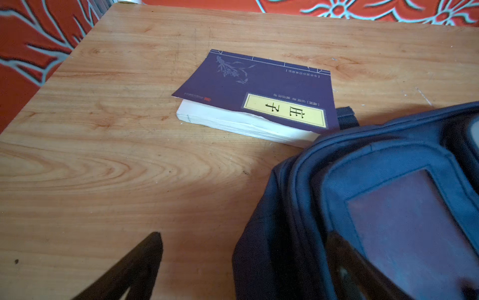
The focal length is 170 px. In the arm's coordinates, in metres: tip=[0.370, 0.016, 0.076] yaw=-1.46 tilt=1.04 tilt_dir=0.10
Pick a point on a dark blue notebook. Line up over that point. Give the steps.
Dark blue notebook: at (283, 92)
Going straight down, the gripper lands at: (240, 248)
Error right in the image ≈ 0.058 m
Error up in the image ≈ 0.170 m
Image right, in the arm's axes = (cos(yaw), sin(yaw)) = (cos(-1.46), sin(-1.46)) = (0.111, -0.994)
Image up, in the arm's axes = (-sin(yaw), cos(yaw)) = (0.994, 0.111)
Move = error right × image right + error up × image up = 0.058 × (0.111, -0.994) + 0.170 × (0.994, 0.111) = (0.175, -0.039) m
Goal = tip + move = (0.370, 0.016) + (0.175, -0.039) = (0.545, -0.023) m
Distance to move = √(0.175² + (-0.039)²) = 0.179 m
Lined up before the move (within 0.02 m)? 0.179 ≥ 0.02, so no
